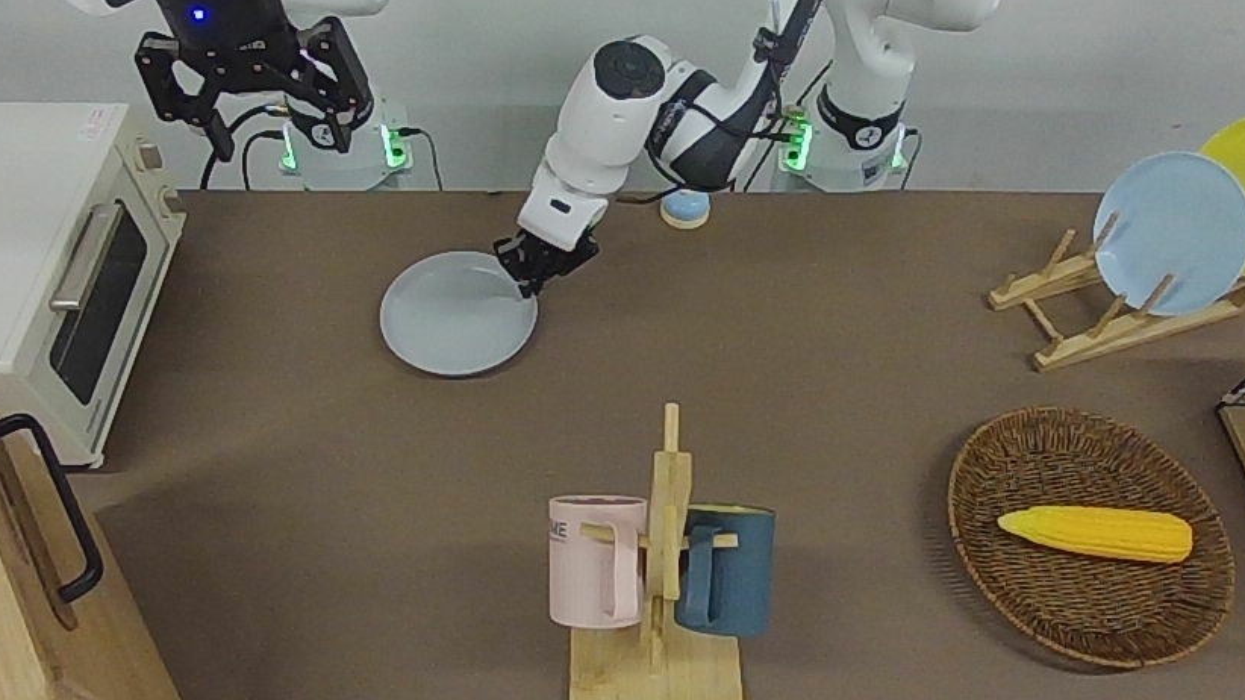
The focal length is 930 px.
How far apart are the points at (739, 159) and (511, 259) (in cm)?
28.2
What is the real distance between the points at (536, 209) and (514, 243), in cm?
11.5
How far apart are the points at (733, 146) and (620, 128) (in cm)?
12.8
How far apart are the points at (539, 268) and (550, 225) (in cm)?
14.7
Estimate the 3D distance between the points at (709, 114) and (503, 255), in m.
0.278
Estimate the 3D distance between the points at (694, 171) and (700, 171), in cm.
0.7
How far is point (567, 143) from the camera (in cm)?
90.8
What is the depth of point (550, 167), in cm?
94.1
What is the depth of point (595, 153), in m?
0.897
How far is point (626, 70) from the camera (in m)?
0.858
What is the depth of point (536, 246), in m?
1.043
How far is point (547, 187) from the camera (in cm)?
94.5
